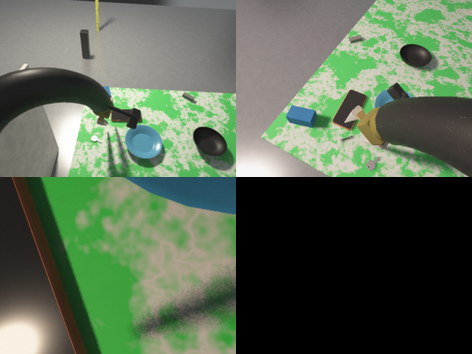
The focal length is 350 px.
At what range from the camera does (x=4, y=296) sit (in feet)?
0.554

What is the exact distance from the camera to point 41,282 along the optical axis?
15.9 centimetres

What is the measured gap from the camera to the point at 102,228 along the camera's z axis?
15.0 centimetres

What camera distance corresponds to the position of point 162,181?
11.6 centimetres

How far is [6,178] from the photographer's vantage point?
15.0 centimetres

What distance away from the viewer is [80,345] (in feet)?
0.542

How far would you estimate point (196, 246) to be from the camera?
0.455 feet

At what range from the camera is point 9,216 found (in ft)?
0.509

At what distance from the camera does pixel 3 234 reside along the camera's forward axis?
0.159 m
